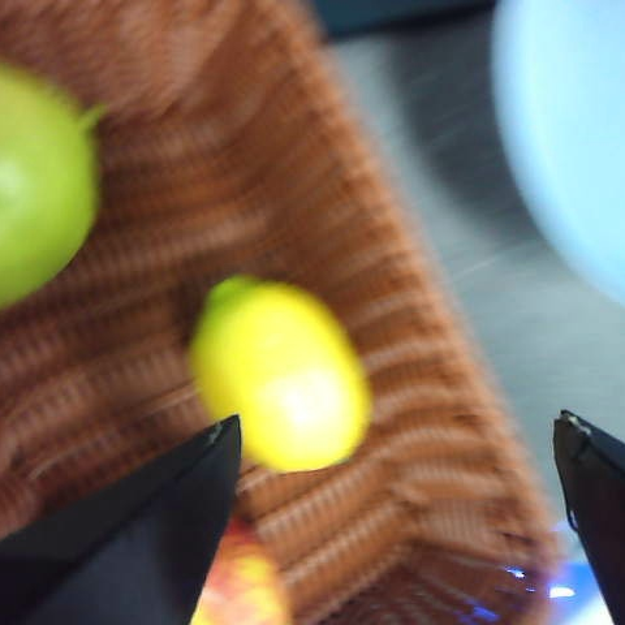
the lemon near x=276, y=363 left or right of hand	left
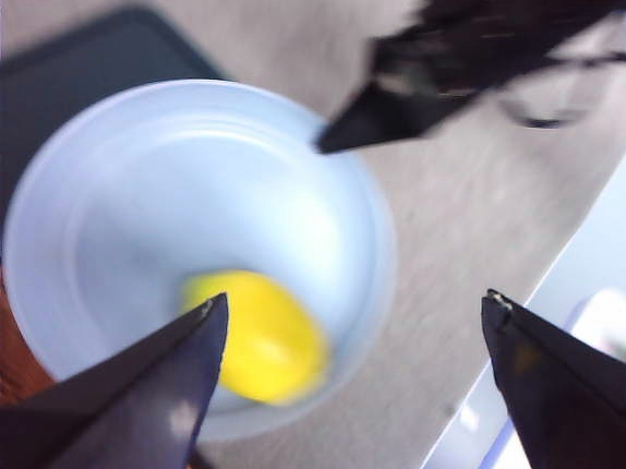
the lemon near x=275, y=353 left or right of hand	left
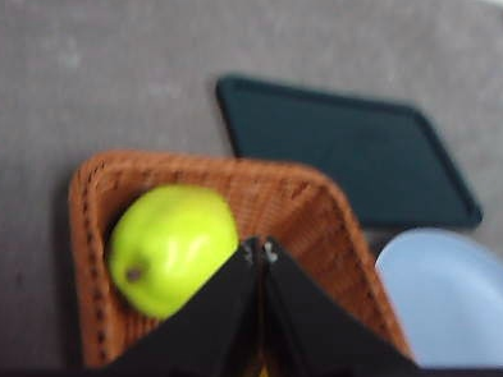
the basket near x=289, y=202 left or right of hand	right
